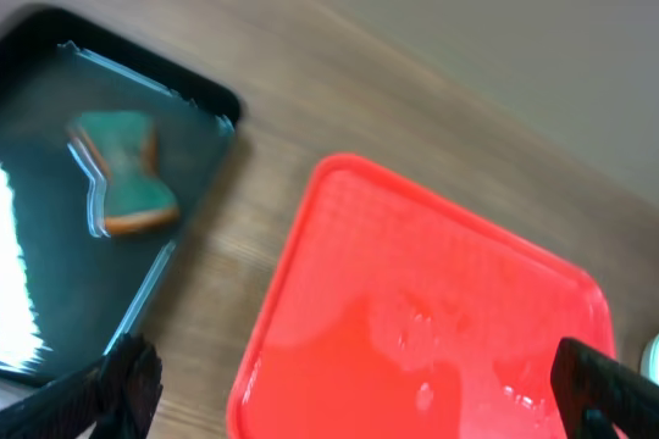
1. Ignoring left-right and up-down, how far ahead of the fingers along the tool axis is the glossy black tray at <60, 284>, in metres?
roughly 0.153m
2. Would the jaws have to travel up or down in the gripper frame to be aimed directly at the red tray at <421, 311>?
down
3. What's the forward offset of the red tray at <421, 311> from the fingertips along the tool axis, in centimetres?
roughly 23.7cm
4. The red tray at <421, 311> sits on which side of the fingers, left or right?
right
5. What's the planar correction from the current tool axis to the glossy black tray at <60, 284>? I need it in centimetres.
20.4cm left, 8.7cm down
